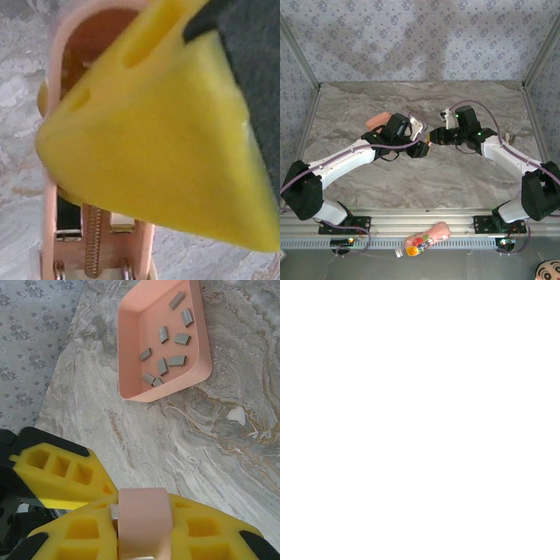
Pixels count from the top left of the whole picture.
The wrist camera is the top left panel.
> I want to know how far the point at (236, 234) is from the camera.
0.062 m
> How much distance separates the camera from the point at (124, 67)?
0.060 m
> How much distance lies between the point at (236, 234) and the point at (193, 256), point to point?
0.226 m
> How distant is the point at (10, 113) from the point at (124, 67)?
0.210 m
